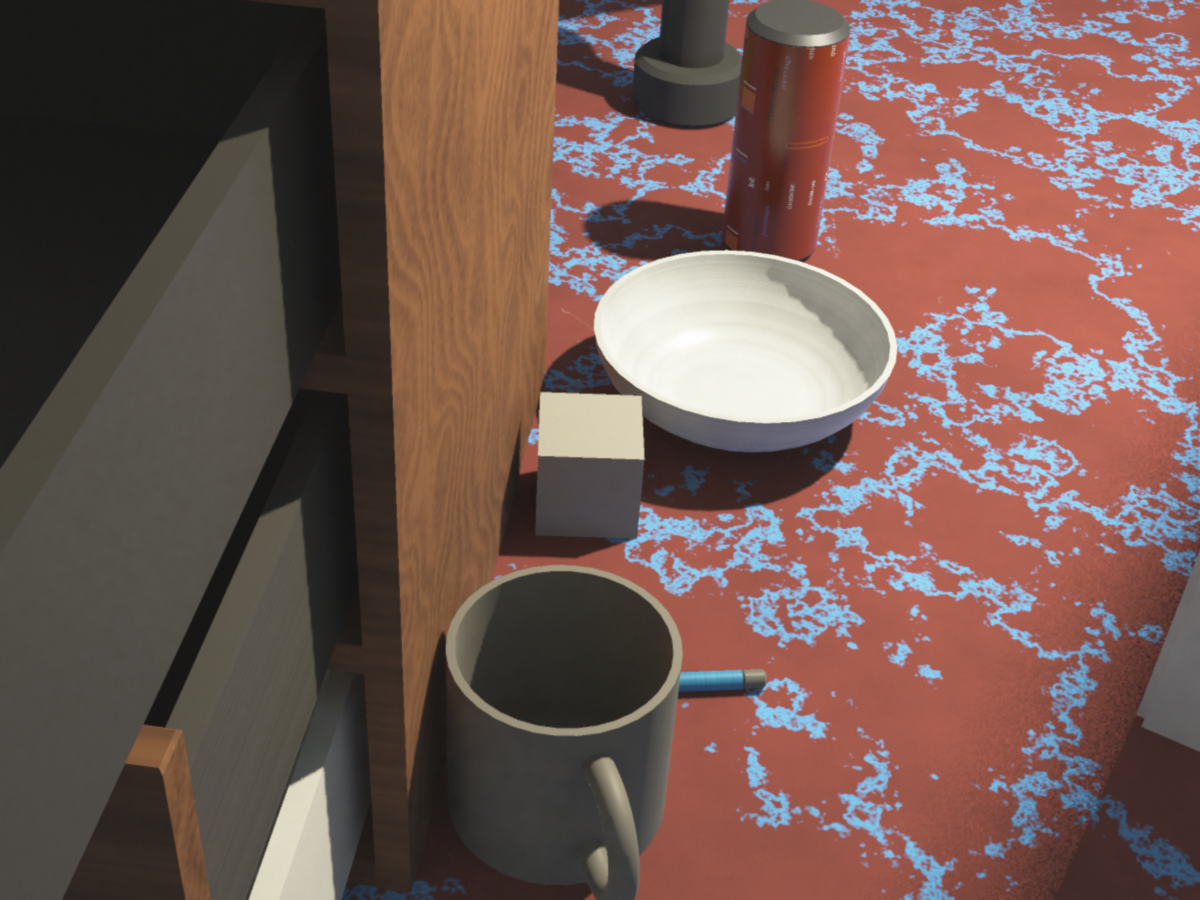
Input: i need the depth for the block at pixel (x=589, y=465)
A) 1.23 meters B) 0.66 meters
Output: B) 0.66 meters
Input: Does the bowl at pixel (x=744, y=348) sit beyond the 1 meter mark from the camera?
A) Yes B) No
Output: B) No
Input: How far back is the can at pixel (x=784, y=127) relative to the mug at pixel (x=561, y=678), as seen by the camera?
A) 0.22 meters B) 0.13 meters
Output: A) 0.22 meters
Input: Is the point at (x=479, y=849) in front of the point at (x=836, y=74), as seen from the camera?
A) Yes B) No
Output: A) Yes
